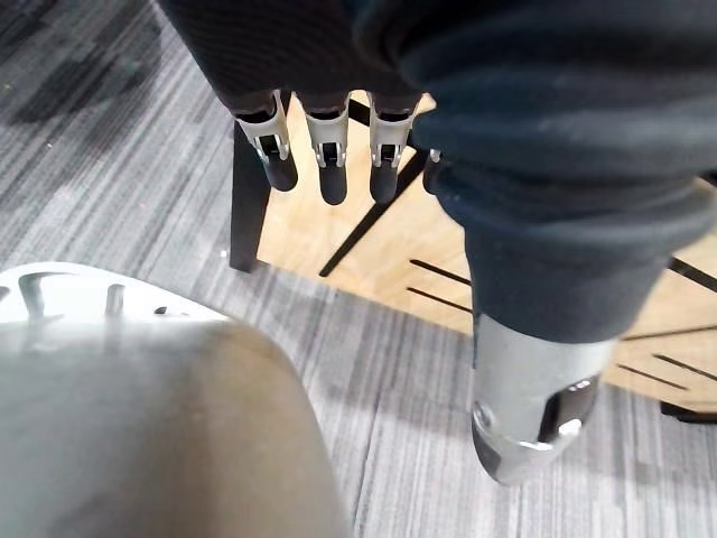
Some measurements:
Depth to point (490, 239), please. [centimeters]

6.7 cm.

Length of the straight line joining point (34, 157) and point (495, 475)? [centimeters]

72.0 cm.

What's the distance from my viewpoint to point (524, 415)? [centimeters]

8.7 cm.

What distance separates point (34, 157) from the camera? [centimeters]

50.6 cm.

Please verify whether the lens is less than 20 cm from point (75, 176).

No.

how far away is point (495, 475) from the camera in this shot
[centimeters]

10.8 cm.

How long would a straight line from point (536, 249) to point (524, 415) be? [centimeters]

4.9 cm.

